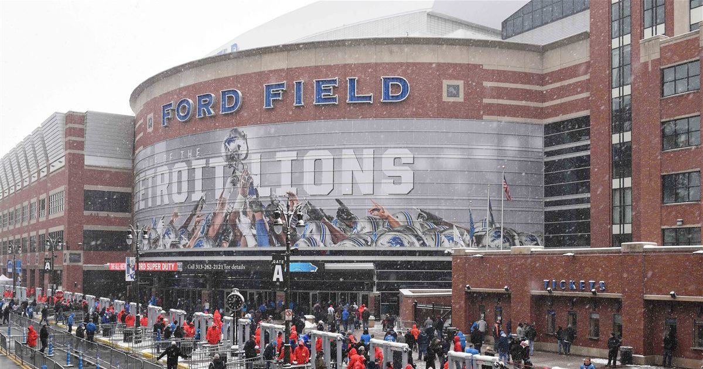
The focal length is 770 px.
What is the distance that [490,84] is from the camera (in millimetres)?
69188

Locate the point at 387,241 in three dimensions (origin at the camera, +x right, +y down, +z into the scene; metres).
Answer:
(3.13, 4.91, 66.44)

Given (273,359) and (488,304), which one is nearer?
(273,359)

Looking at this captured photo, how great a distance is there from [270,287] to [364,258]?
9.39 metres

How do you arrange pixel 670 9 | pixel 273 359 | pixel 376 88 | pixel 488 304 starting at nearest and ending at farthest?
1. pixel 273 359
2. pixel 488 304
3. pixel 670 9
4. pixel 376 88

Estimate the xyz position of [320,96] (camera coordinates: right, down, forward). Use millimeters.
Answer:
(-2845, -8003, 69500)

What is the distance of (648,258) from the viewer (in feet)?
122

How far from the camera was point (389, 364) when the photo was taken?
97.0ft

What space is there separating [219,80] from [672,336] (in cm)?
5105

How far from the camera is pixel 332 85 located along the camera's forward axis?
227ft

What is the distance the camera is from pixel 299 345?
1228 inches

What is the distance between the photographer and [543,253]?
42969 millimetres

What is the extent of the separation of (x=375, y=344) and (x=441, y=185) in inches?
1511

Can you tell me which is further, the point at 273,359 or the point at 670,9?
the point at 670,9

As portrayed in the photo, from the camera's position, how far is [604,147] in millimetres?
63719

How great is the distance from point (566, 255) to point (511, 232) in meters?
26.9

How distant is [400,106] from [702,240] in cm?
2900

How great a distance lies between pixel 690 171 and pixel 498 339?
62.7 feet

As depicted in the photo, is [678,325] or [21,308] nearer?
[678,325]

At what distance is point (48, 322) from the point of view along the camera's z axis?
56.3 meters

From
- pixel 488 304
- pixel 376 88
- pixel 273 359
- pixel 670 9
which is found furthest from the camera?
pixel 376 88

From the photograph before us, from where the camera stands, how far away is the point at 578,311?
40750 mm

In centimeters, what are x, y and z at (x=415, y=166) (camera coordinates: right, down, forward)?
(568, -163, 6775)
